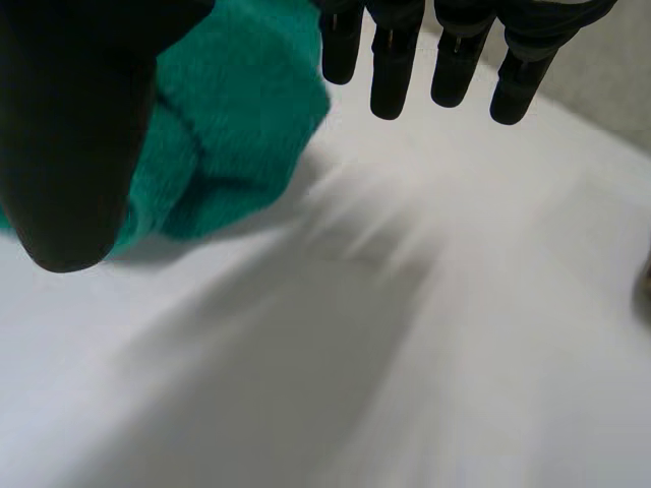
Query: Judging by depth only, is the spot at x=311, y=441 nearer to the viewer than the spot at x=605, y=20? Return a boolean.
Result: true
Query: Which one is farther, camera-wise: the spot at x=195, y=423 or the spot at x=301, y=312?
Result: spot at x=301, y=312
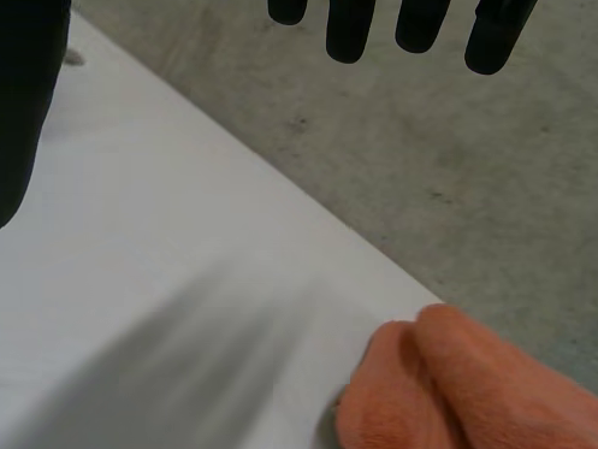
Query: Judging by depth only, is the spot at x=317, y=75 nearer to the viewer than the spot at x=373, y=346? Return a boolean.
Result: false
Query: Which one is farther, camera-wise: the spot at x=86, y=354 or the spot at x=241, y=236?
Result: spot at x=241, y=236
